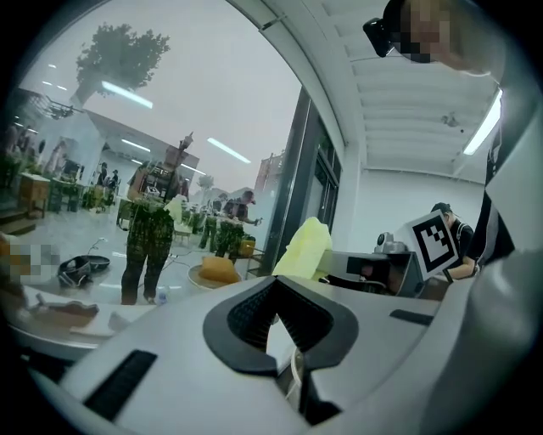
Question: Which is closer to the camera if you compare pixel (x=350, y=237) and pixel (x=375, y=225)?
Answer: Pixel (x=350, y=237).

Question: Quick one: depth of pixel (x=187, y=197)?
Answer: 55.4 cm.

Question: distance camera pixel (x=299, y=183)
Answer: 91.2 cm.

